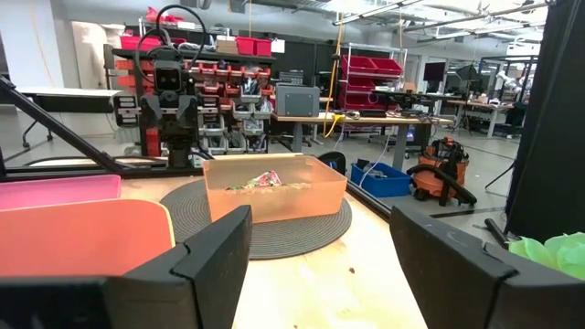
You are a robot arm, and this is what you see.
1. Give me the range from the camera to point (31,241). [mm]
283 mm.
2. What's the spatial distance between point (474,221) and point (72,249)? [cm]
278.9 cm.
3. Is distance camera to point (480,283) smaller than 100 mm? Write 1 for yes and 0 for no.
1
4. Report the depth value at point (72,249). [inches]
11.7 in.
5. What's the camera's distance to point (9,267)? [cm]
28.1 cm.
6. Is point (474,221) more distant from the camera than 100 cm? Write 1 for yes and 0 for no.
1
